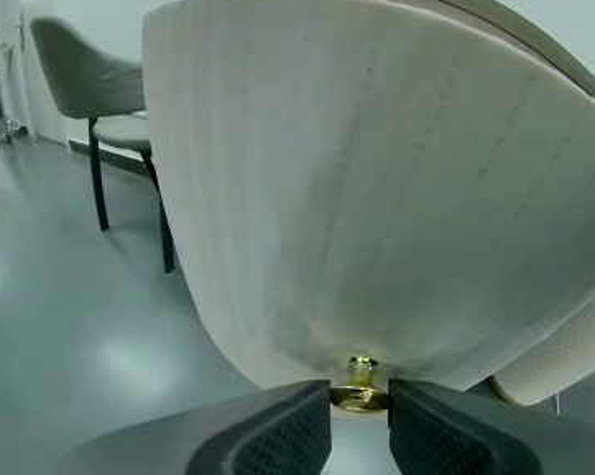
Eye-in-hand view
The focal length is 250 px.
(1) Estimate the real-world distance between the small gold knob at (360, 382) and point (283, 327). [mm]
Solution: 41 mm
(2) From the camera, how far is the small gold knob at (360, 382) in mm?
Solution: 92 mm
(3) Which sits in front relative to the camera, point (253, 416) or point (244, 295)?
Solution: Point (253, 416)
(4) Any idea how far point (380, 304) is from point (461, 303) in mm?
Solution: 28 mm
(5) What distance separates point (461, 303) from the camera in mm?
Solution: 67 mm
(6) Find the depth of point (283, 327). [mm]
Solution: 108 mm
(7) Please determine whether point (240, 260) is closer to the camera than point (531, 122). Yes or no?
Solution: No
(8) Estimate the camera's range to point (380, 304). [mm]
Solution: 83 mm
